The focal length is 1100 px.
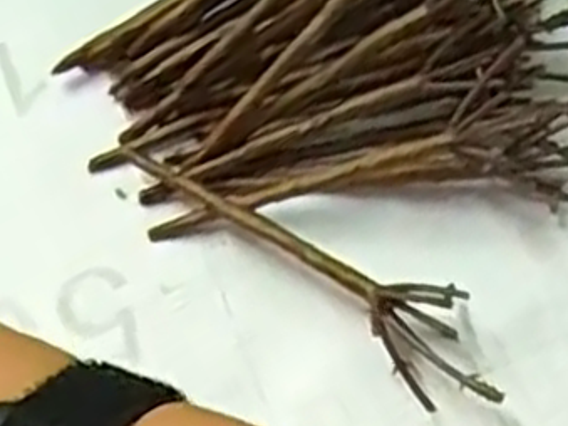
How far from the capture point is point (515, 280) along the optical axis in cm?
32.8

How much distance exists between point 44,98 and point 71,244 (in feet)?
0.192

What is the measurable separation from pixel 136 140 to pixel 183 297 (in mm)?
58

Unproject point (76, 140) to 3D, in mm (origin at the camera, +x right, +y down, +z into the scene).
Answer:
(-67, -24, 367)

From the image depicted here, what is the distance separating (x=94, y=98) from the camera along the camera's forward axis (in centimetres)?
37.4

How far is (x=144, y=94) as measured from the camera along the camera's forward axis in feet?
1.208

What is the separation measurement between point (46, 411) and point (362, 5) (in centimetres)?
19.0

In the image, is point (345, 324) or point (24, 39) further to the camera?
point (24, 39)

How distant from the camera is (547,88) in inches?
14.05

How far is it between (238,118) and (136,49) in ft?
0.166

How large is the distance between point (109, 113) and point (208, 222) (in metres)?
0.056

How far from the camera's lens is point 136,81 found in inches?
14.58

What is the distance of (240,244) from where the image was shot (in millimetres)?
348

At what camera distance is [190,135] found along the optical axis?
363 mm

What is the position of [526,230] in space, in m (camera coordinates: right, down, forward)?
(0.076, 0.005, 0.338)

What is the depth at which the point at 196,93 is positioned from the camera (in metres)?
0.360

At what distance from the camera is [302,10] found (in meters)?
0.343

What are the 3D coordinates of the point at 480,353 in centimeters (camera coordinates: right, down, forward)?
(5.8, 4.1, 31.9)

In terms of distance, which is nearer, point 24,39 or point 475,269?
point 475,269

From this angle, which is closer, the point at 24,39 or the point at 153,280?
the point at 153,280

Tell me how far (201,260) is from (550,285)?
0.108 metres
